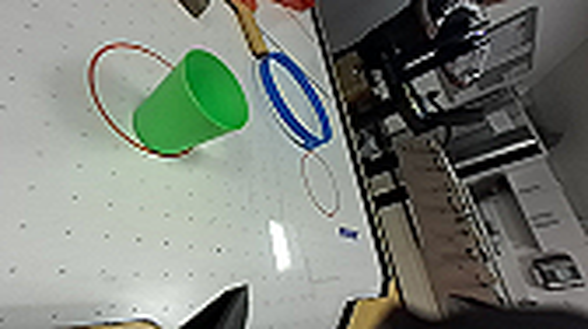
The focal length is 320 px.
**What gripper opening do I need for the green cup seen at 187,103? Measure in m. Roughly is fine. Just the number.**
0.06

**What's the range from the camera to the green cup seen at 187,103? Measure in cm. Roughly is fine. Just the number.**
25

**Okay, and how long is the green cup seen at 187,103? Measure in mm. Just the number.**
99

